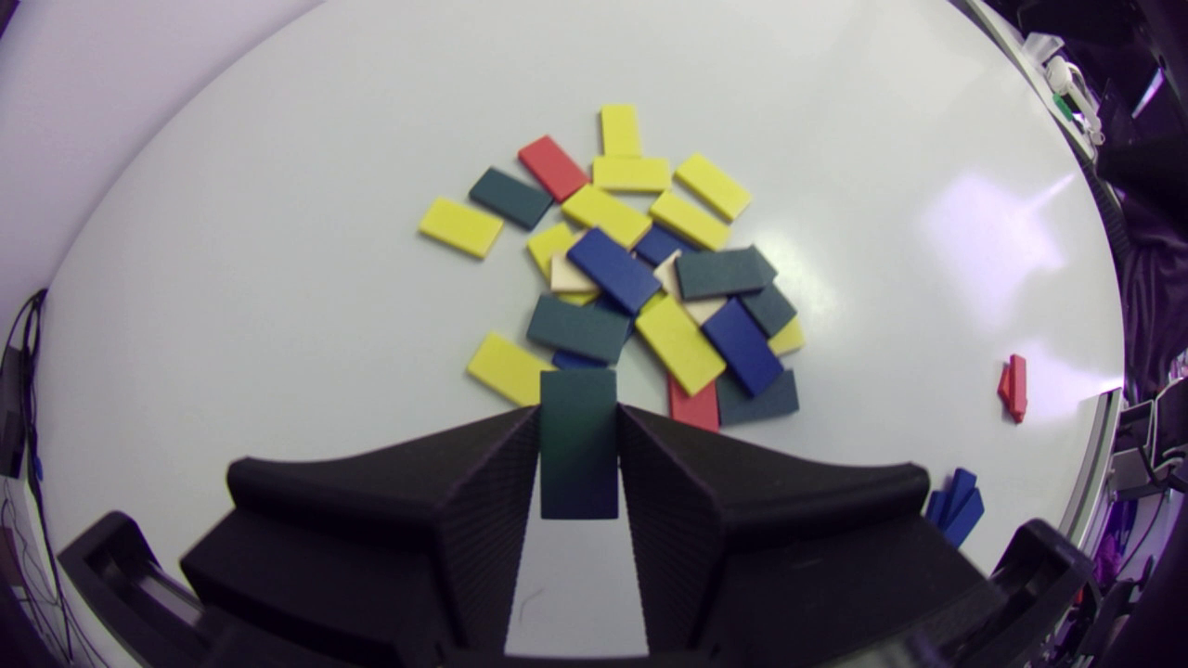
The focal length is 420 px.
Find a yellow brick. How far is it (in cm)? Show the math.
Location: (506, 367)
Endpoints: (497, 393), (523, 349)
Span in the image = √((523 − 497)² + (393 − 349)²) = 51 px
Physical span ≈ 2.3 cm
Depth = focal length × physical span / span in the image = 420 × 2.3 / 51 = 18.9 cm
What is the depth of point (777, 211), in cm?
21.7
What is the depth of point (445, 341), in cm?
19.4
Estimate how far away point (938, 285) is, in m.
0.202
